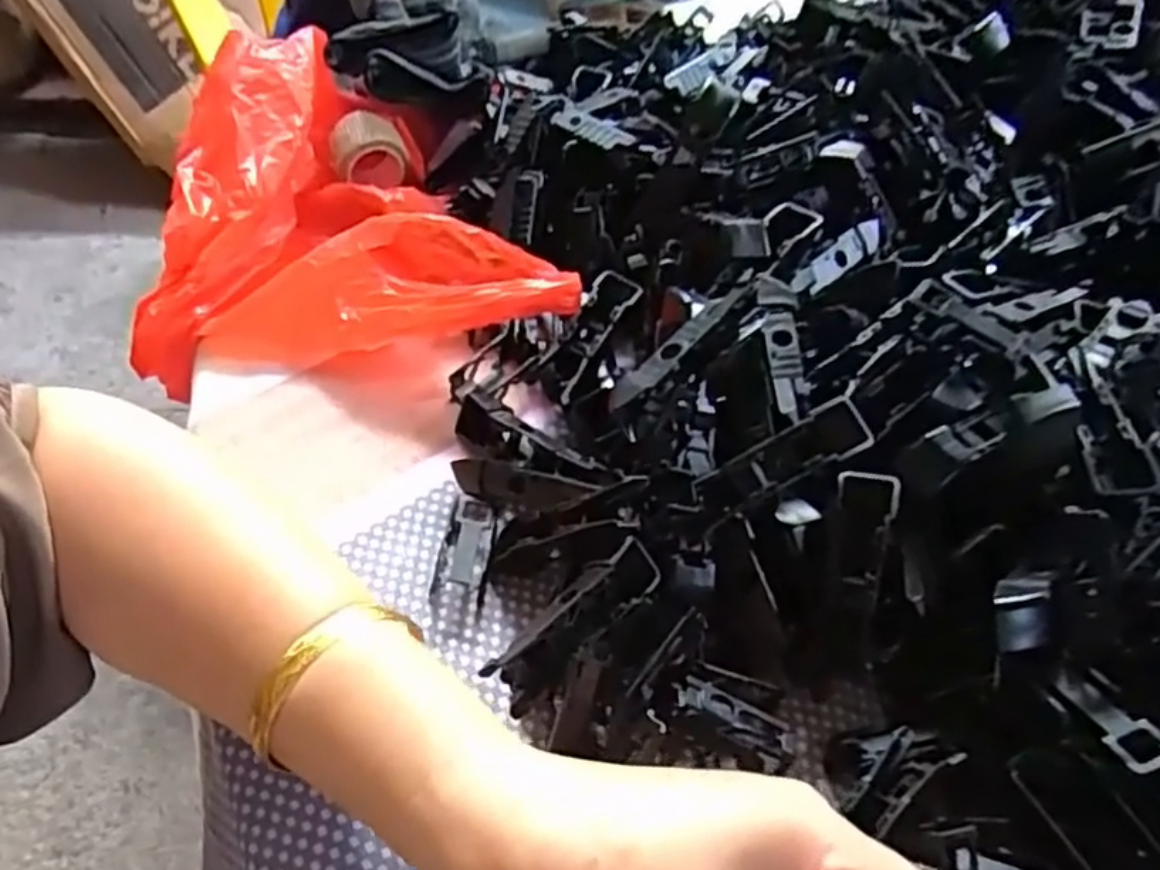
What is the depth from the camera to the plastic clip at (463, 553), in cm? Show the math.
Edges: (460, 494), (437, 601)
True span across the view ≈ 4.0 cm
Span in the image = √((460 - 437)² + (601 - 494)²) = 109 px
Focal length ≈ 860 px
Distance = focal length · true span / span in the image = 860 · 4.0 / 109 = 31.6 cm
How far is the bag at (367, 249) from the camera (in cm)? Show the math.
Edges: (136, 307), (578, 307)
True span across the view ≈ 19.9 cm
Span in the image = 578 - 136 = 442 px
Distance = focal length · true span / span in the image = 860 · 19.9 / 442 = 38.7 cm
